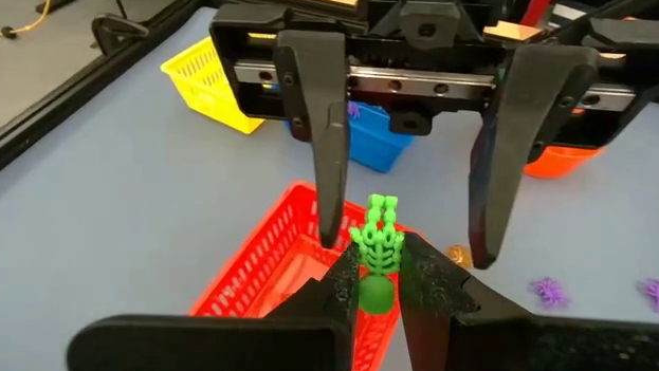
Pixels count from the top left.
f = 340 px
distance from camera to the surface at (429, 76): 0.150 meters
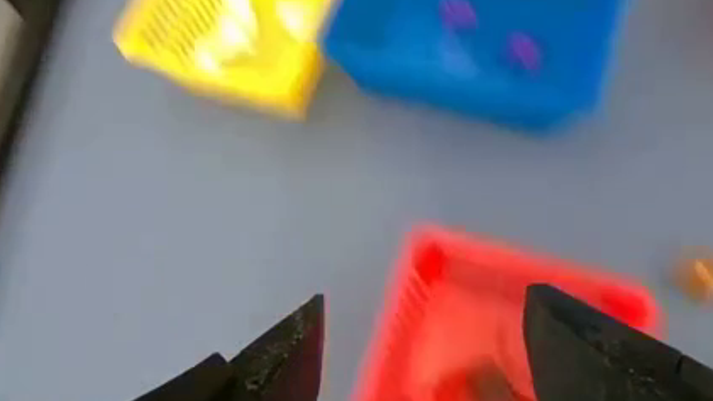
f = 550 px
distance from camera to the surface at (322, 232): 0.330 meters
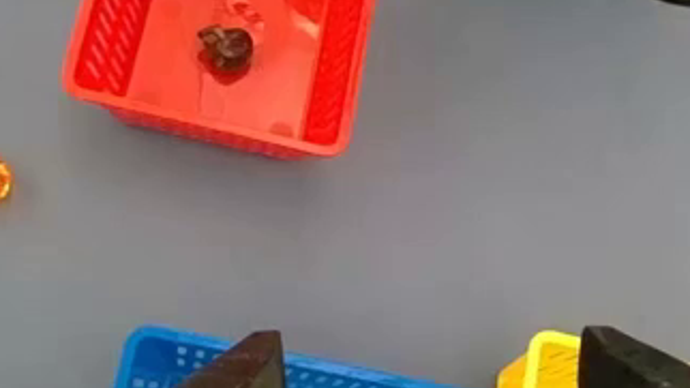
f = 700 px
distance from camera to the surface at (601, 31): 0.403 meters
